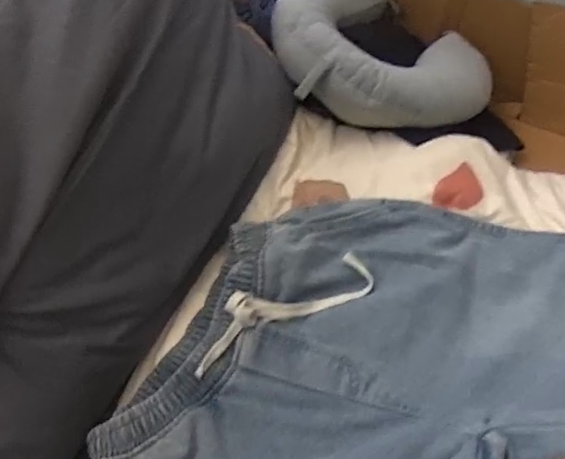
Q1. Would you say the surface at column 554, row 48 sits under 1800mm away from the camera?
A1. yep

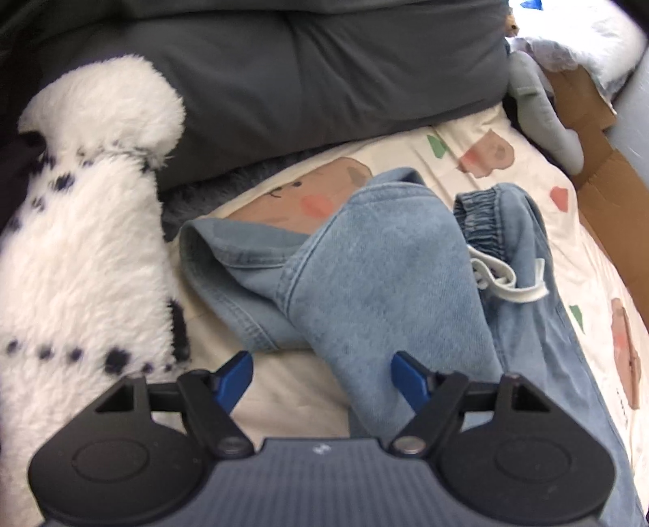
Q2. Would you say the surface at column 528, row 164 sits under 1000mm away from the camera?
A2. yep

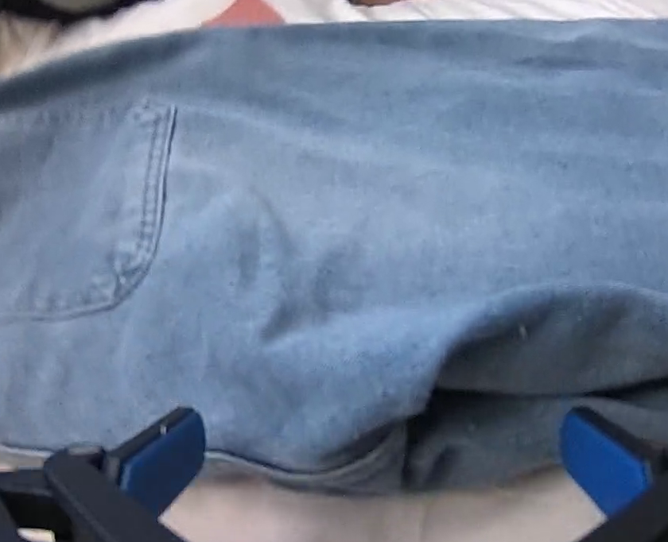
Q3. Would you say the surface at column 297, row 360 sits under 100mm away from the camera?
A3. nope

